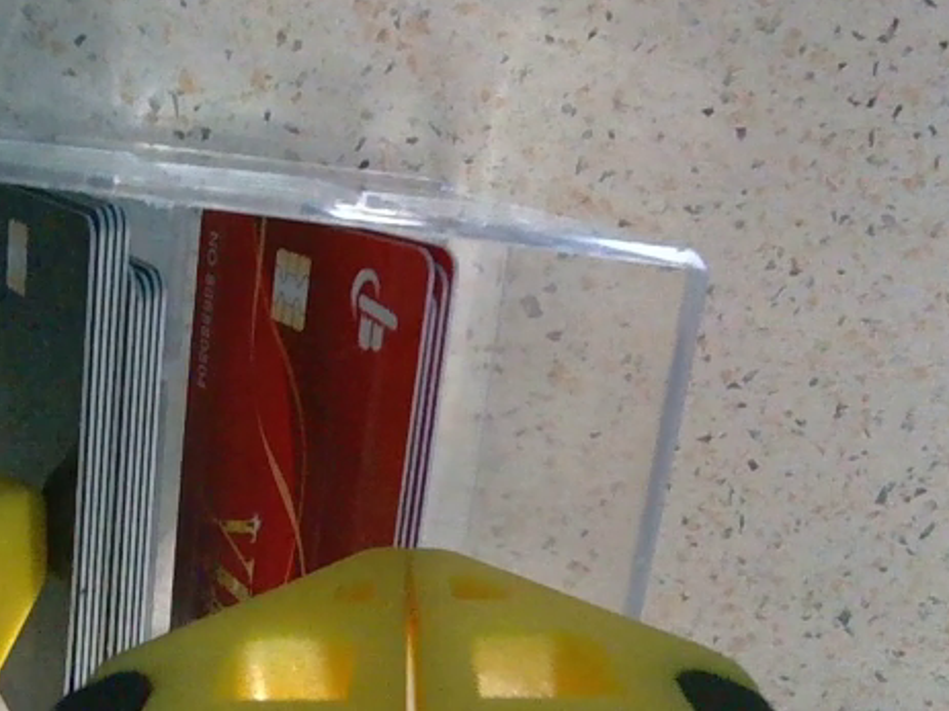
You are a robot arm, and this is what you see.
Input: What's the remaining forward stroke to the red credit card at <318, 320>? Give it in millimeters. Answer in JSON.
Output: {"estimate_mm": 29}
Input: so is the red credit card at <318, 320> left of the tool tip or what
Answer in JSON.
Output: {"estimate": true}
